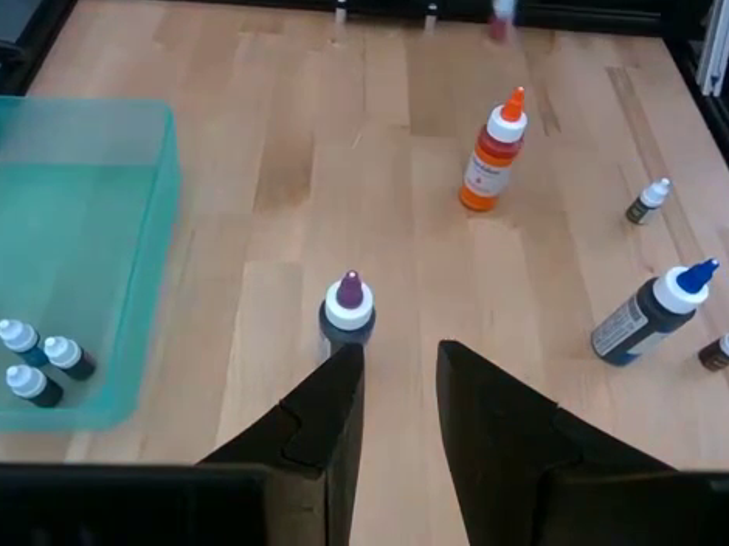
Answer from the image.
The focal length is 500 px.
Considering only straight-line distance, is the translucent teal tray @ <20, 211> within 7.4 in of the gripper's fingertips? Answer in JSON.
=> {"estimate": false}
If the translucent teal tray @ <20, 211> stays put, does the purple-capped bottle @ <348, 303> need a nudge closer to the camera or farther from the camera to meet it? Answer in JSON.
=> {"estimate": "farther"}
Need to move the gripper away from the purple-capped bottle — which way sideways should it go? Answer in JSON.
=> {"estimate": "right"}
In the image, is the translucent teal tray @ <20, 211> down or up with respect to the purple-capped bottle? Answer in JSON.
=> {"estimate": "up"}
